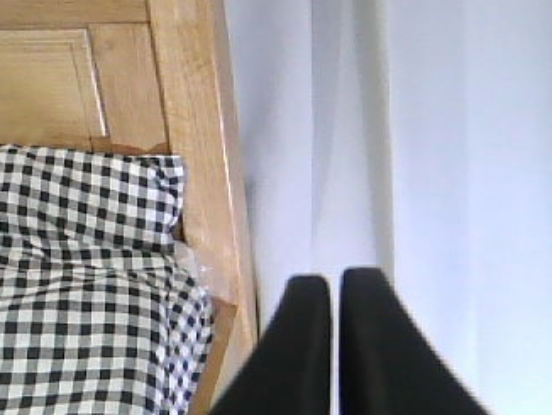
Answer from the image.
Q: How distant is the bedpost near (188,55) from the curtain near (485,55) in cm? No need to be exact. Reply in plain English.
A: I'd say 33 centimetres.
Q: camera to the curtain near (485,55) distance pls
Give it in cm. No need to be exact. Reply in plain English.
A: That's 91 centimetres.
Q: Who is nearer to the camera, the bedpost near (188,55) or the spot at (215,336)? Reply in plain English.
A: Closer: the bedpost near (188,55)
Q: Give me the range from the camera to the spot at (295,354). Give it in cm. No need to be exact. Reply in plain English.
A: It's about 10 centimetres away.
